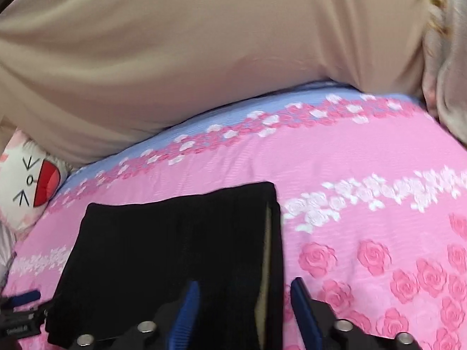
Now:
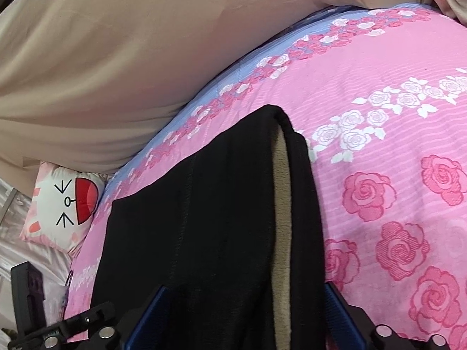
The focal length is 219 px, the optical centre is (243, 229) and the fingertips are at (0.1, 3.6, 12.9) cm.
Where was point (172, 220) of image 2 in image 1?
[168, 246]
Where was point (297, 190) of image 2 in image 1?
[274, 249]
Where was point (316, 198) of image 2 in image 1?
[282, 254]
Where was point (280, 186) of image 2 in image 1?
[265, 244]
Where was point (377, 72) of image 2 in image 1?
[349, 162]
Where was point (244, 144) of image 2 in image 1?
[244, 207]
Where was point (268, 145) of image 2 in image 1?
[262, 215]
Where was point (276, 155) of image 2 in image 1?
[265, 220]
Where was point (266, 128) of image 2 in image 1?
[262, 200]
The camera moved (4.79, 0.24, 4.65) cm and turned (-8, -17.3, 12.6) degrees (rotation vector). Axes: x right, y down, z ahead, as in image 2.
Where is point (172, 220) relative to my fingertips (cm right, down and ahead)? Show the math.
Same point in image 1: (168, 246)
Lens distortion: small
Corrected for the turn = (168, 246) rotated by (8, 17.3, -12.6) degrees = (238, 223)
Disparity in x = 238 − 172 = 66 px
Pixels from centre = 238 − 243 = -5 px
Depth = (focal length × move right − pixels from centre × move ahead) / disparity = (219 × 4.79 − (-5) × 4.65) / 66 = (1049.01 − (-23.25)) / 66 = 1072.26 / 66 = 16.2 cm
Right of the camera ≈ -5.5 cm
Down from the camera ≈ -0.7 cm
From the fingertips = (right, down, depth) − fingertips = (-5.5, -0.7, 16.2) − (0.1, 3.6, 12.9) = (-5.6, -4.3, 3.3) cm
Between the fingers? no
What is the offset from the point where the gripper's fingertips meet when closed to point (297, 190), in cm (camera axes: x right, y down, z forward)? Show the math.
Same point in image 1: (274, 249)
Lens distortion: small
Corrected for the turn = (274, 249) rotated by (8, 17.3, -12.6) degrees = (347, 203)
Disparity in x = 347 − 297 = 50 px
Pixels from centre = 347 − 243 = 104 px
Depth = (focal length × move right − pixels from centre × move ahead) / disparity = (219 × 4.79 − 104 × 4.65) / 50 = (1049.01 − 483.6) / 50 = 565.41 / 50 = 11.3 cm
Right of the camera = (x − centre x) × depth / focal length = (297 − 243) × 11.3 / 219 = 2.8 cm
Down from the camera = (y − centre y) × depth / focal length = (190 − 229) × 11.3 / 219 = -2.0 cm
From the fingertips = (right, down, depth) − fingertips = (2.8, -2.0, 11.3) − (0.1, 3.6, 12.9) = (2.7, -5.6, -1.6) cm
Between the fingers? no
